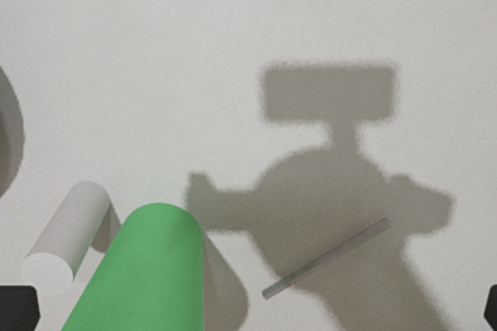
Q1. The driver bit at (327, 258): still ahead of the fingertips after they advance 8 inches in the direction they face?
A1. no

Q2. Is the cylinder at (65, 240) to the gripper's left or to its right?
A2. left

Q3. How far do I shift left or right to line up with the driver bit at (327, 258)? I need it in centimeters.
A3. 5 centimeters to the right

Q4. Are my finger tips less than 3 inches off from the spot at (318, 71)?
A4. no

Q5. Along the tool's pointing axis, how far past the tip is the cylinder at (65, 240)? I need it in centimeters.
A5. about 11 centimeters

